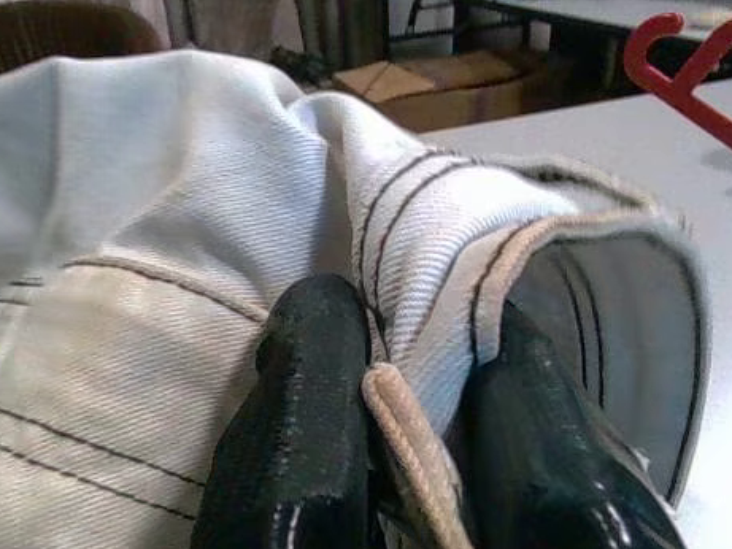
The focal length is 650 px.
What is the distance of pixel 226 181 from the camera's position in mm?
113

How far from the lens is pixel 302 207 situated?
0.112 meters

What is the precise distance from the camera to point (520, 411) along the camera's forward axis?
6.2cm

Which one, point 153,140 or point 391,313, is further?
point 153,140

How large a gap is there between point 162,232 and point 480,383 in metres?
0.066

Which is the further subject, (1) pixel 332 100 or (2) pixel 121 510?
(1) pixel 332 100

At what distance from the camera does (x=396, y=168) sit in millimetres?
97

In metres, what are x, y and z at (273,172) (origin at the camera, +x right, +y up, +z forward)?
(-0.016, 0.018, 0.113)

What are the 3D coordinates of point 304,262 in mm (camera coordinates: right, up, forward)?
(-11, 2, 111)

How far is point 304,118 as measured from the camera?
11.7 centimetres

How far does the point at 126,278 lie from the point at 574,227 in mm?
72

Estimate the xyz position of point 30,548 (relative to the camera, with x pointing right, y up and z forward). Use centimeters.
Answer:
(-4.5, -3.7, 8.5)

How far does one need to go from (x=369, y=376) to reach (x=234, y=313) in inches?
1.78

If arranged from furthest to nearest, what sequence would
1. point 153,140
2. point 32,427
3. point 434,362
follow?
point 153,140 → point 32,427 → point 434,362

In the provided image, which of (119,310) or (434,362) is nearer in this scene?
(434,362)

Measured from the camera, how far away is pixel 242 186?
113 millimetres

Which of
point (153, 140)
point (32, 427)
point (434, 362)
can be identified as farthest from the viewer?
point (153, 140)

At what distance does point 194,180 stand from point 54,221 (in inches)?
1.72

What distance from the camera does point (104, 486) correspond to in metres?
0.090

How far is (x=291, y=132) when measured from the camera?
0.113 metres

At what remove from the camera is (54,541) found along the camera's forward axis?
0.281ft

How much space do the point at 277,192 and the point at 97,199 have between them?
4.5 cm
